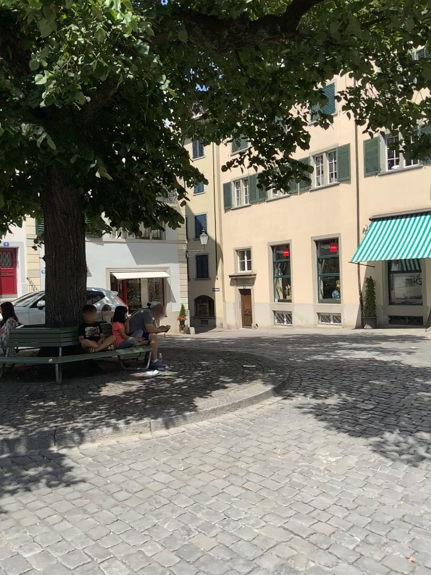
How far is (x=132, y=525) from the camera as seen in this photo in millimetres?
2818

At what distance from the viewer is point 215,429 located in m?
4.39

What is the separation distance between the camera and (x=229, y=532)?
8.96 ft

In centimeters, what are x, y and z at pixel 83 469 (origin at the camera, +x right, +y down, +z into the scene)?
(-101, 139, 362)

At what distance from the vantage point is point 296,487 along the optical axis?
3.25m

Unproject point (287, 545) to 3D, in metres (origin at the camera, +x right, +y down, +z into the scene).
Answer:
(0.39, 1.42, 2.61)

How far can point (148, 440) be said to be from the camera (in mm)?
4141

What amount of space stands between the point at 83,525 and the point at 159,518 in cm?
45

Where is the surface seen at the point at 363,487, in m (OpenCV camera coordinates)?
(0.99, 1.36, 3.23)

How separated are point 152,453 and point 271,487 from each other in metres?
1.07

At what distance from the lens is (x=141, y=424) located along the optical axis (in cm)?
454

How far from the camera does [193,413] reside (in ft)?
16.0

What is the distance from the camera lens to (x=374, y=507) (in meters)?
2.99

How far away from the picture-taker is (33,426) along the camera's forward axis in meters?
4.55
